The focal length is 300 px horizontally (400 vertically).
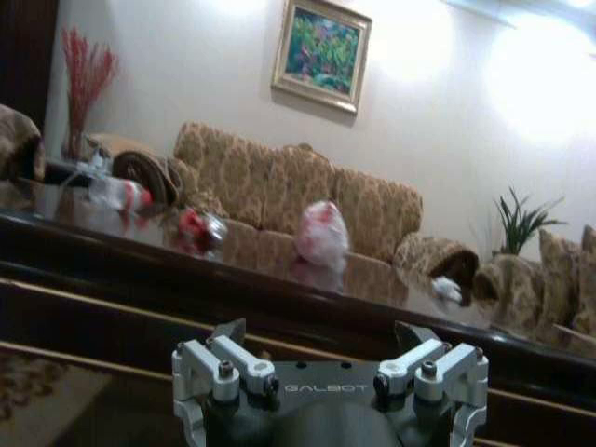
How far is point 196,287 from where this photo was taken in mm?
615

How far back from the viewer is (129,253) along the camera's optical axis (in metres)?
0.588

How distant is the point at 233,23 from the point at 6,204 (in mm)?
2519

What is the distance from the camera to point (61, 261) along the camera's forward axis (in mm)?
586

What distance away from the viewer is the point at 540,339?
2.439ft

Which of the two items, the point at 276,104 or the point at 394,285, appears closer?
the point at 394,285

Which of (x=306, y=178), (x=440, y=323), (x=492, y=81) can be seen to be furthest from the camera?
(x=492, y=81)

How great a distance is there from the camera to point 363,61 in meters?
2.823

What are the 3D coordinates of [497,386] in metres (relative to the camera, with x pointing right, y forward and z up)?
(0.460, 0.707, -0.280)

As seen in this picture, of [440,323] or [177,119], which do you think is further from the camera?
[177,119]

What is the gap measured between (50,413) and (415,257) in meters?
2.065

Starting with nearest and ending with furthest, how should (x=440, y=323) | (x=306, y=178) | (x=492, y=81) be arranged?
1. (x=440, y=323)
2. (x=306, y=178)
3. (x=492, y=81)

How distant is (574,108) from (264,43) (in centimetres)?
313.1

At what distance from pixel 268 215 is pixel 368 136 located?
1153mm

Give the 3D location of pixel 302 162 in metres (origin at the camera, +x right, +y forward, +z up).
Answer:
(0.003, 2.555, 0.415)

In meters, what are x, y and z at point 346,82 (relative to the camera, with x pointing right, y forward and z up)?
(0.421, 2.836, 1.024)

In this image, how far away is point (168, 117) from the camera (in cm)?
270.3

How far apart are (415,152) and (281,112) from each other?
132.1 cm

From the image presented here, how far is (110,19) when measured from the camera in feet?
8.598

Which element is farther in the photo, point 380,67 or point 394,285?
point 380,67

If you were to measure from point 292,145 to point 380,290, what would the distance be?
1.971 metres

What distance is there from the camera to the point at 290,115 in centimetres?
281.0

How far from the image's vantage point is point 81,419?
963mm
